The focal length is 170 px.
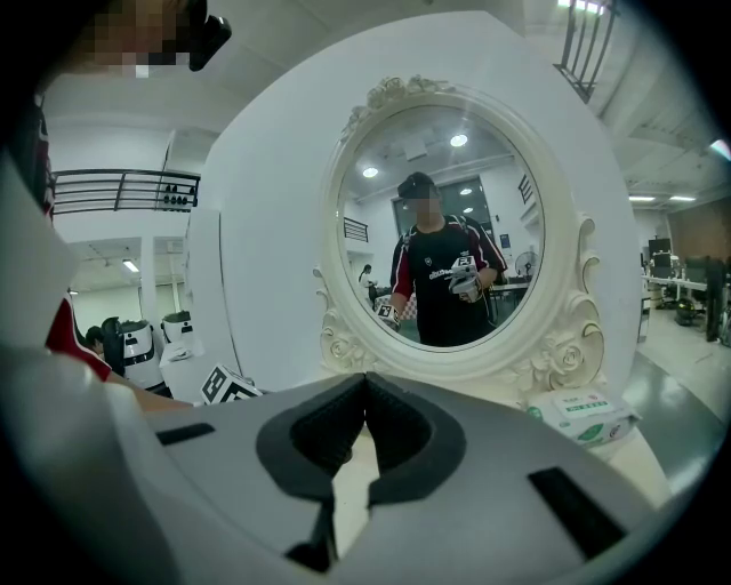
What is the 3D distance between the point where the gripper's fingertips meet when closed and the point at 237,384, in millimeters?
265

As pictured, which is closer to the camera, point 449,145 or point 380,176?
point 449,145

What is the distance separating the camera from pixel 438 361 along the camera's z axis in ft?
1.025

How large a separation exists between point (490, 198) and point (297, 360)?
0.798 meters

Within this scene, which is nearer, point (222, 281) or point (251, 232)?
point (251, 232)

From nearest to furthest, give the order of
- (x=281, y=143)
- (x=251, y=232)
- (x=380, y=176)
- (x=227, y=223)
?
(x=380, y=176) < (x=281, y=143) < (x=251, y=232) < (x=227, y=223)

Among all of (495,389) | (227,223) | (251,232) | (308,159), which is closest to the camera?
(495,389)

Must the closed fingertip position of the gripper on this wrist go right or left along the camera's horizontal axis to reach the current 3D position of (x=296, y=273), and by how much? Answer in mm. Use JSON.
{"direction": "left", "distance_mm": 229}

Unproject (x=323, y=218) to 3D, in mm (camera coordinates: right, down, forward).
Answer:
(-113, -199, 453)

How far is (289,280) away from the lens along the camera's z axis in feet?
1.981

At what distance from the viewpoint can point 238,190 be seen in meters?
0.889

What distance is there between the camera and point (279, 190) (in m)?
0.587

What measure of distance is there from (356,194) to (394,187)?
0.344ft

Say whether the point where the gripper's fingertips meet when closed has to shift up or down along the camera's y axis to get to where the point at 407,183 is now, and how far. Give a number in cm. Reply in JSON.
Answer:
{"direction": "up", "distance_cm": 30.7}

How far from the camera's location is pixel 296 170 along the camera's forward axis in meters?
0.512

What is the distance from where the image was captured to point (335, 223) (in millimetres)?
455

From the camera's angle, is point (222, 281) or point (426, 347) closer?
point (426, 347)

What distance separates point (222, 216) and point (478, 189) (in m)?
1.682

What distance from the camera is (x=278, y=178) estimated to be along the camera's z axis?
588 mm

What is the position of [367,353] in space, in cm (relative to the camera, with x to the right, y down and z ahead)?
(0.7, 15.9, 41.7)

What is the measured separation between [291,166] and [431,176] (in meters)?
0.502

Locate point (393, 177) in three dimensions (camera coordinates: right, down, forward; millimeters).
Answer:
(72, -279, 380)

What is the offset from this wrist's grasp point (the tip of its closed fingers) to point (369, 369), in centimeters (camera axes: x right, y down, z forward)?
(2.0, 15.0, 31.1)

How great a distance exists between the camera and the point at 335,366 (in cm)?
48.0

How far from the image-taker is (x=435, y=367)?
311 mm

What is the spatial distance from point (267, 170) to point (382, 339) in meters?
0.862

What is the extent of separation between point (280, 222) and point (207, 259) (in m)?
1.061
